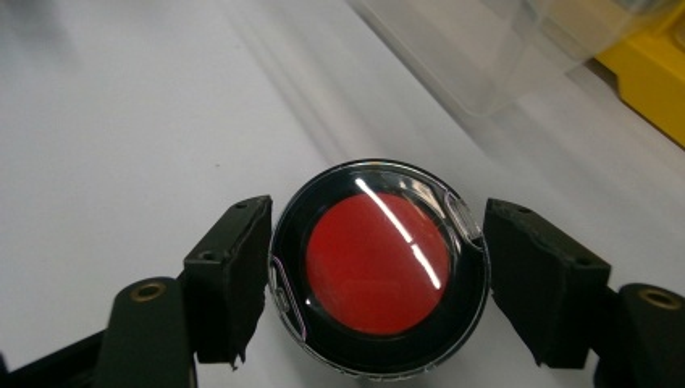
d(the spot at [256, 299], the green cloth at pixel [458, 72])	No green cloth in this image
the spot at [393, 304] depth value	7.8 cm
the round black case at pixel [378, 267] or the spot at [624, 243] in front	The round black case at pixel [378, 267]
